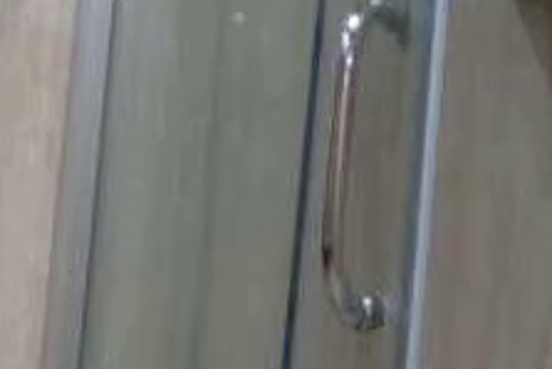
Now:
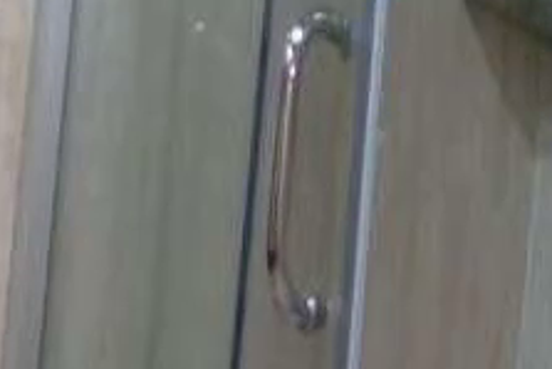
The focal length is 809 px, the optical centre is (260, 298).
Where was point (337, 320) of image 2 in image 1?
[396, 320]
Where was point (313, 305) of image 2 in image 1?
[369, 304]
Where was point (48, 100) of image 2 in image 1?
[89, 92]
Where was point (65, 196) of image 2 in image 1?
[106, 191]
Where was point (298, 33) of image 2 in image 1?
[354, 19]
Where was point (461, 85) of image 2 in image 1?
[508, 77]
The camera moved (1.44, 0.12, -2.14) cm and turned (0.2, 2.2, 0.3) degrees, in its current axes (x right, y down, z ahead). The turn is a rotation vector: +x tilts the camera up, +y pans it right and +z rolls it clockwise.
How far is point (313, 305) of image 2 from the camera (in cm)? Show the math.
In image 1: (369, 304)
Lens distortion: small
With the camera's turn undone = (369, 304) rotated by (-0.2, -2.2, -0.3) degrees = (338, 306)
Parallax in x = 338 - 313 = 25 px
Pixels from centre = 338 - 260 = 78 px
Depth = (focal length × move right - pixels from centre × move ahead) / parallax = (809 × 1.44 - 78 × (-2.14)) / 25 = (1164.96 - (-166.92)) / 25 = 1331.88 / 25 = 53.3 cm
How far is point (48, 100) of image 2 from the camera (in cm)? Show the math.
In image 1: (89, 92)
Lens distortion: small, but non-square pixels can throw off triangulation
Depth by eye ≈ 84.9 cm
